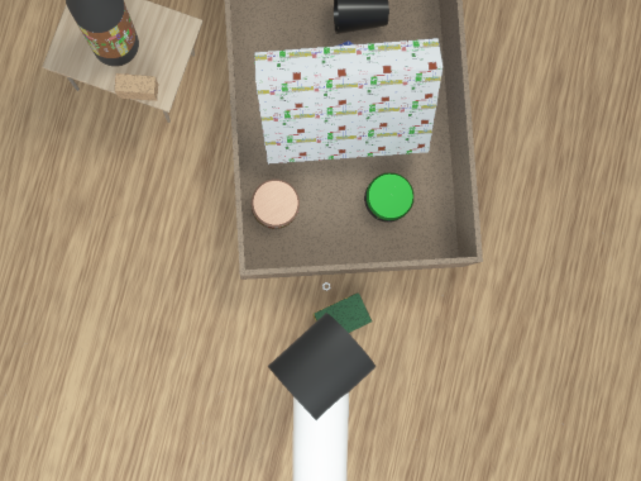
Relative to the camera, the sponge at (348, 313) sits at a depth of 1.40 metres.
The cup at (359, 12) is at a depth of 1.42 metres.
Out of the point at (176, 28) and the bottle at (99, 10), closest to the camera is the bottle at (99, 10).
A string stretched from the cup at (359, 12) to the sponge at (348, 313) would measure 0.52 metres.
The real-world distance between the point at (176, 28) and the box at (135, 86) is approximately 0.13 metres.
